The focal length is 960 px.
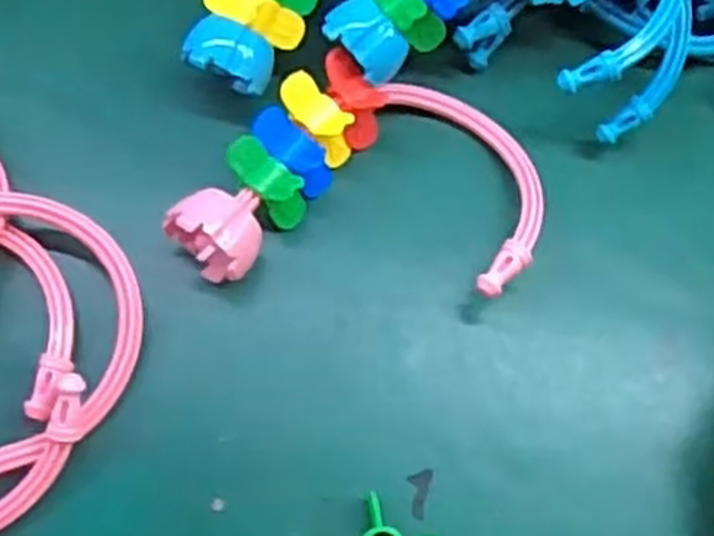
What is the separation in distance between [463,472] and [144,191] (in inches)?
9.12

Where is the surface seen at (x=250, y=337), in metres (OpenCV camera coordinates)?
(-0.057, 0.037, 0.511)

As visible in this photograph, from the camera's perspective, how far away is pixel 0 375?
0.499 meters

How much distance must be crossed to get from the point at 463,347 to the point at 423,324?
0.025m

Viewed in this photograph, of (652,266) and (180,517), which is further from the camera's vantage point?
(652,266)

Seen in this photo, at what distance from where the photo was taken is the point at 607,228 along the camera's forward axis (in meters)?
0.546

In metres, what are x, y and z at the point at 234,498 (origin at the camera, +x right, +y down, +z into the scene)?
(-0.061, 0.114, 0.477)

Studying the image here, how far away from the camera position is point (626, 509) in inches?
18.97

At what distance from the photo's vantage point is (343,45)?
504 millimetres

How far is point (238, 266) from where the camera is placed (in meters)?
0.481

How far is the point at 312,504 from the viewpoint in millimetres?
478

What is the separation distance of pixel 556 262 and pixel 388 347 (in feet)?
0.360

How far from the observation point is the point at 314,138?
20.01 inches

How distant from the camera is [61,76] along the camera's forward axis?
54.3cm

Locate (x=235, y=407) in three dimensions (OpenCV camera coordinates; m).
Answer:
(-0.062, 0.072, 0.496)

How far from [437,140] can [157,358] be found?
7.64 inches

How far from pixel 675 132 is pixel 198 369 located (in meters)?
0.302

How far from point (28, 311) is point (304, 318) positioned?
14.7 centimetres

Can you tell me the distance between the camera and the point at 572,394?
512mm

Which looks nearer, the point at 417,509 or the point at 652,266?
the point at 417,509
